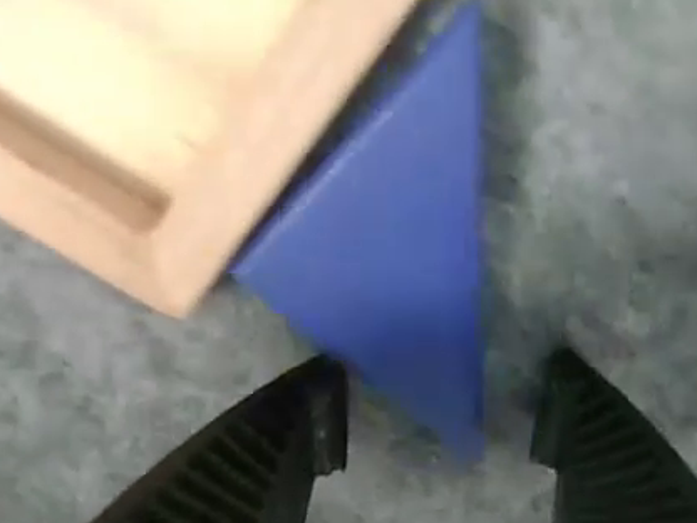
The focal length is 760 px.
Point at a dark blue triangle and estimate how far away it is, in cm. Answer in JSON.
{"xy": [396, 262], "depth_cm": 10.3}
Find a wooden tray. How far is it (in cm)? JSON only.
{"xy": [305, 77], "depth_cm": 9.2}
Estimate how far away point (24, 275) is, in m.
0.113
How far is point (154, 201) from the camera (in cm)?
10.3
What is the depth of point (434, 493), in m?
0.128
